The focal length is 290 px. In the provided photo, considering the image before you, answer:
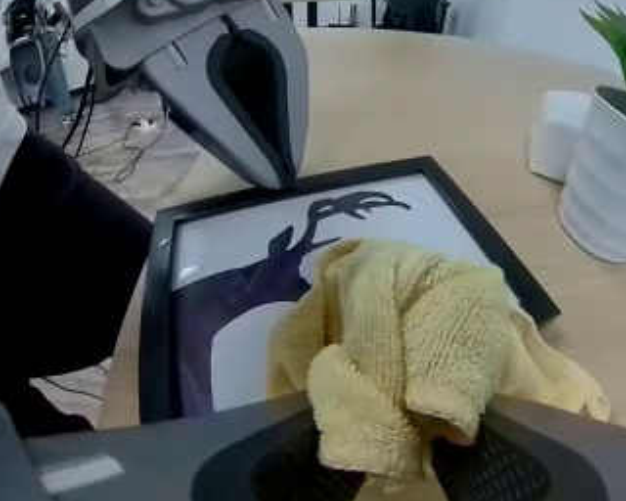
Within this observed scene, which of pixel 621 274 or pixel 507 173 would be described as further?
pixel 507 173

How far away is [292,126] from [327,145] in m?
0.078

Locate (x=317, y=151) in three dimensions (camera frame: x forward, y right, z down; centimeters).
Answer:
(24.7, 0.2, -8.3)

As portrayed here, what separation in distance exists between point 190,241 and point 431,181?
16.3 centimetres

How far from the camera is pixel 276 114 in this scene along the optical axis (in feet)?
0.568

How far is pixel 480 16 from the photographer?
1411 millimetres

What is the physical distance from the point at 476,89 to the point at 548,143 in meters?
0.214

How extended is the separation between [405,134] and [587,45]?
1153 mm

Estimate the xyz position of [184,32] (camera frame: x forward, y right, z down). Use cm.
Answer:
(12.9, -6.9, -10.4)

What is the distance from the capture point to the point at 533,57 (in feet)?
1.670

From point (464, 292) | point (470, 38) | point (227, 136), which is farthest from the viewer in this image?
point (470, 38)

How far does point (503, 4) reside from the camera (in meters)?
1.126

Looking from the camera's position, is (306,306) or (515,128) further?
(515,128)

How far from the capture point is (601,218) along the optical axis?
0.123m

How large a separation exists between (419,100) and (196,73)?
0.263 meters

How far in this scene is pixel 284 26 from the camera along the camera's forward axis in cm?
16.1

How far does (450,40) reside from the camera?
0.562 m

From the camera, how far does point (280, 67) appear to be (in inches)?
6.53

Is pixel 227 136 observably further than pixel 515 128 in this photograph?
No

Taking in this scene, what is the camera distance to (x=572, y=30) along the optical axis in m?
0.691

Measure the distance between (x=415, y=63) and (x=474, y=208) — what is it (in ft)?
1.231

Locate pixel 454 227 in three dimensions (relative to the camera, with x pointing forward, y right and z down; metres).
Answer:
(0.166, 0.086, -0.014)

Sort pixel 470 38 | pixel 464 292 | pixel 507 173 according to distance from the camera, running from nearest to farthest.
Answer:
pixel 464 292, pixel 507 173, pixel 470 38
